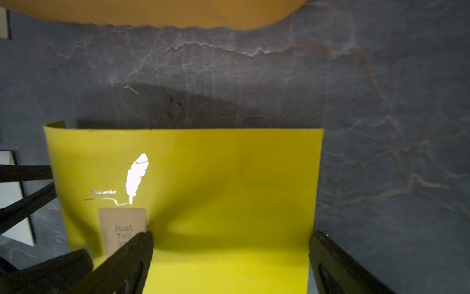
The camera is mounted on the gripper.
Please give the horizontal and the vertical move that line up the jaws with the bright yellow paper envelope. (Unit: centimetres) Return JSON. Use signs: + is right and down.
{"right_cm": -0.5, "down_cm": -2.5}
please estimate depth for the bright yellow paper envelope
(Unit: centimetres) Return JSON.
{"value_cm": 9.3}
